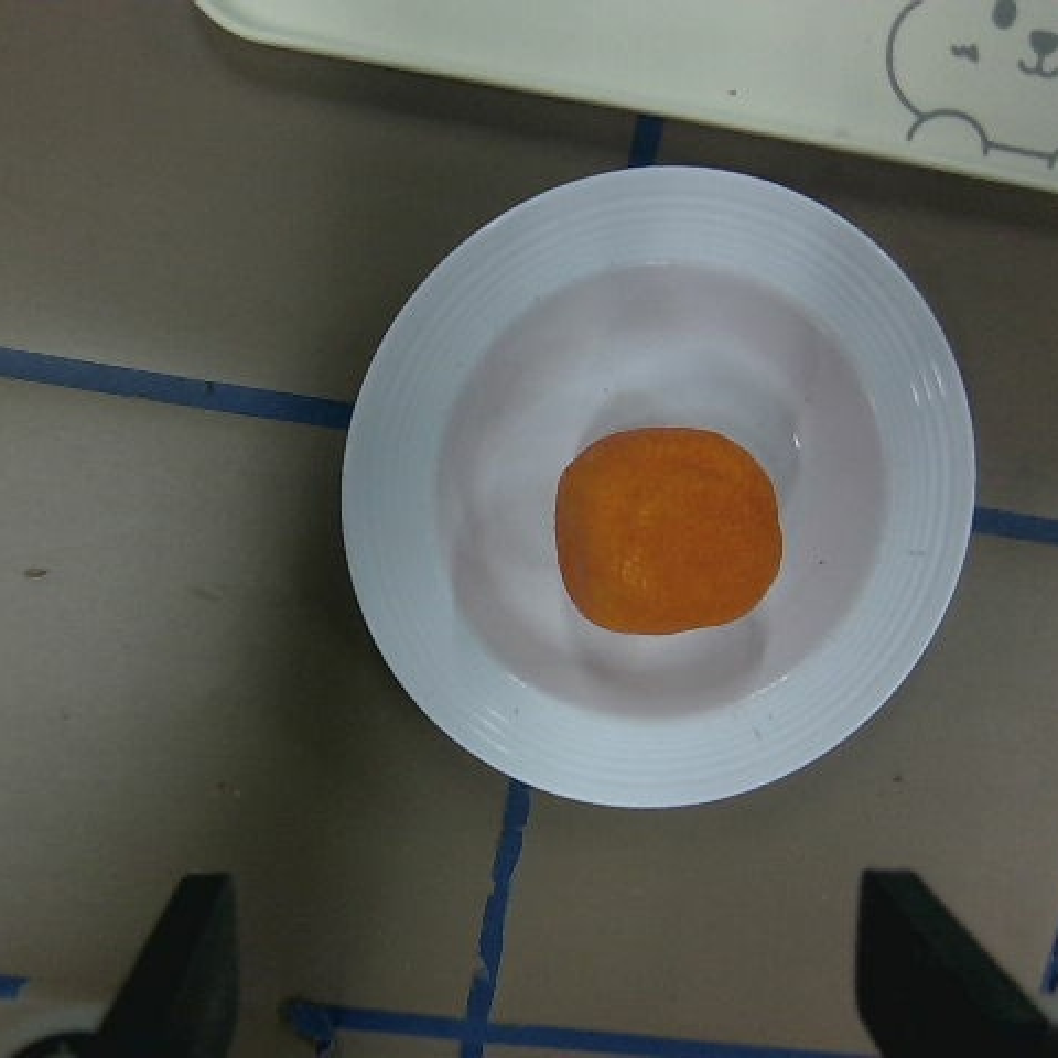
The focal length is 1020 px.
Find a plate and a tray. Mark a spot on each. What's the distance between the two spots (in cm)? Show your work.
Plate: at (664, 296), depth ≈ 35.3 cm
Tray: at (1032, 93), depth ≈ 37.1 cm
Offset across the image ≈ 15.9 cm
Depth offset = 37.1 - 35.3 = 1.8 cm
Total distance = √(offset across the image² + depth offset²) = √(15.9² + 1.8²) = 16.0 cm
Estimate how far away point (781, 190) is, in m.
0.337
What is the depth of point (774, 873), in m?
0.416
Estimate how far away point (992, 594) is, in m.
0.405
